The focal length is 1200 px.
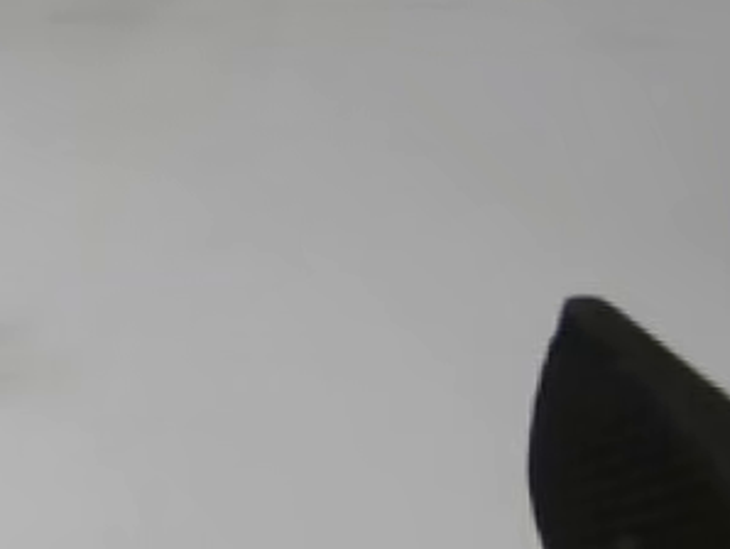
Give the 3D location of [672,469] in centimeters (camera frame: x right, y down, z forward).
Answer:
(2.3, 1.5, 9.7)

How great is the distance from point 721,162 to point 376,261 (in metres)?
0.124

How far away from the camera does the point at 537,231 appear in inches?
15.00

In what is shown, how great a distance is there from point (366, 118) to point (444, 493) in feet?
0.435

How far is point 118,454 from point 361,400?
0.222 ft

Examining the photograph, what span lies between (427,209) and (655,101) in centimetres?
9.7

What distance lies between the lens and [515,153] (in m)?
0.399

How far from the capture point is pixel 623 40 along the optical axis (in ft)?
1.432

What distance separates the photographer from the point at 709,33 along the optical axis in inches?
17.50

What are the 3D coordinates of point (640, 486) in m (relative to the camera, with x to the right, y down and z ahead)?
(0.022, 0.017, 0.103)

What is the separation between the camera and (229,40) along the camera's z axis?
1.354ft

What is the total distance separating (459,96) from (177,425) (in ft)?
0.511

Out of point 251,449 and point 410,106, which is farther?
point 410,106

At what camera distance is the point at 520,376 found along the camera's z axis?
13.77 inches

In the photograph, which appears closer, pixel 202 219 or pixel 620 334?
pixel 620 334

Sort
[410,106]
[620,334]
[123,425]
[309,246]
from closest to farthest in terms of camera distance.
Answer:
[620,334] → [123,425] → [309,246] → [410,106]

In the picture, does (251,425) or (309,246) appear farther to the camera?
(309,246)

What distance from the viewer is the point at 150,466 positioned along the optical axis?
0.318 metres

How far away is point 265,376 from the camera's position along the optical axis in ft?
1.110

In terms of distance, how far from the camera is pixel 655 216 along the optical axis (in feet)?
1.280

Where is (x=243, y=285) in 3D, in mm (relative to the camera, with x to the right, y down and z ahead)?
(-36, 3, 355)

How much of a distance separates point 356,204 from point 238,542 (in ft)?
0.379

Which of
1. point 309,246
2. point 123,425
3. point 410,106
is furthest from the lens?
point 410,106
